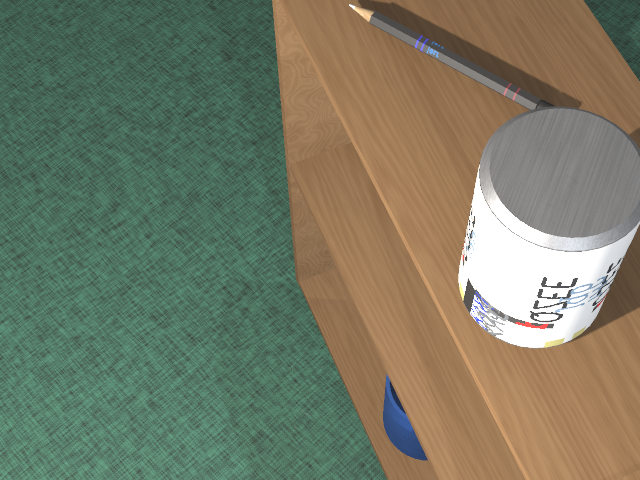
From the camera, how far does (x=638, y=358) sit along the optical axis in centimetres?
55.4

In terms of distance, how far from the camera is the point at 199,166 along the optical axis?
43.13 inches

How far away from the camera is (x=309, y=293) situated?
3.338 ft

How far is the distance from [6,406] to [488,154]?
63.1 cm

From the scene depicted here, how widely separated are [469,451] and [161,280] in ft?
1.312

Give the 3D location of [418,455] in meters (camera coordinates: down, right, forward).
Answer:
(0.180, 0.082, 0.931)

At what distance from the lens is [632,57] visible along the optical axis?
1150 millimetres

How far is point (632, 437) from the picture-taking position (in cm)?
53.4

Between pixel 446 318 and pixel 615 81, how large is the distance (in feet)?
0.595

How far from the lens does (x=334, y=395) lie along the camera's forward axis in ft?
3.204

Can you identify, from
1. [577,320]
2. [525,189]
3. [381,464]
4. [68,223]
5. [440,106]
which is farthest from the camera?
[68,223]

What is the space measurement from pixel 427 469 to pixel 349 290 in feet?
0.722

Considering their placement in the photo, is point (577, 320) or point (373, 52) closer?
point (577, 320)

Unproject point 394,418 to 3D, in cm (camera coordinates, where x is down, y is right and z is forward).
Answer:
(14.4, 6.0, 89.5)

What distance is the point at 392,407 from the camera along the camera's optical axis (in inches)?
34.75

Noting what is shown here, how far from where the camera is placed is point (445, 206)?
59.9 cm

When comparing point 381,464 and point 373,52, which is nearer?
point 373,52
